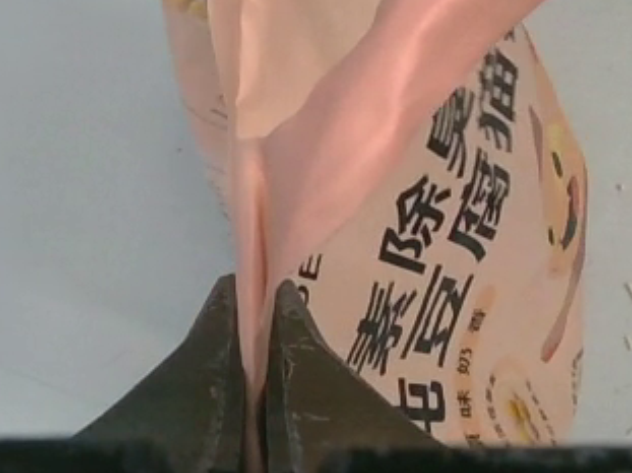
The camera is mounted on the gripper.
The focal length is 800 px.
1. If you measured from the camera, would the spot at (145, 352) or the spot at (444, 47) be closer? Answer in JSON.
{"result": "spot at (444, 47)"}
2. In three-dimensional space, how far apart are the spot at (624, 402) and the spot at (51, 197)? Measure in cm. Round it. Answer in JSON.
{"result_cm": 34}
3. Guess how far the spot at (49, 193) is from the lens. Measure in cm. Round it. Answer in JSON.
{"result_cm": 48}
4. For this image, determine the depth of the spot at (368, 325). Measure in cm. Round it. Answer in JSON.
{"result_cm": 19}
